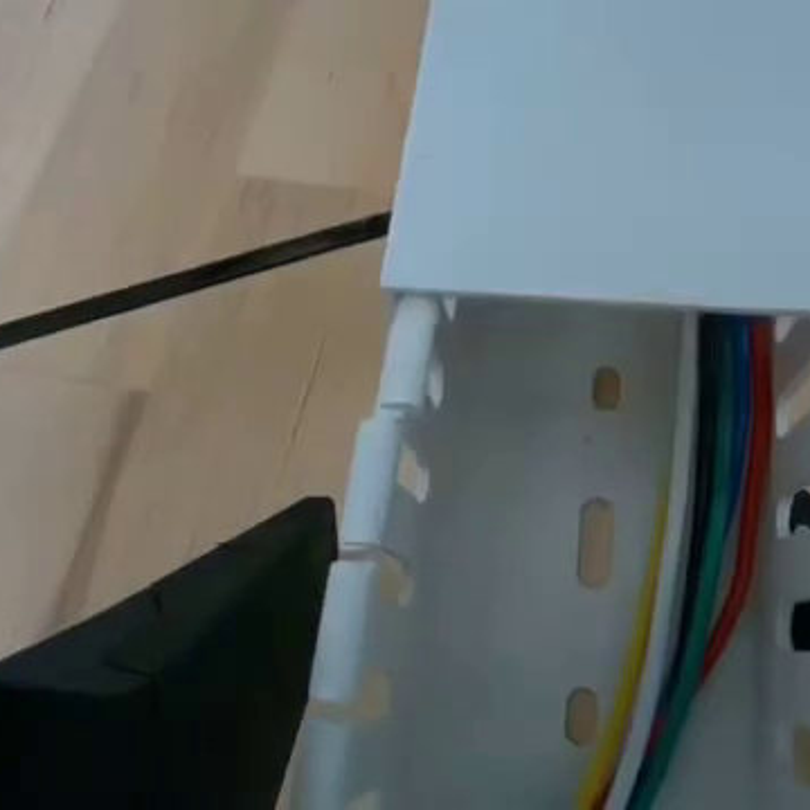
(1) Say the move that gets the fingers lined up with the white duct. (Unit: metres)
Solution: right 0.009 meters; up 0.054 meters
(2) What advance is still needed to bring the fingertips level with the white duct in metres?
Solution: 0.007 meters
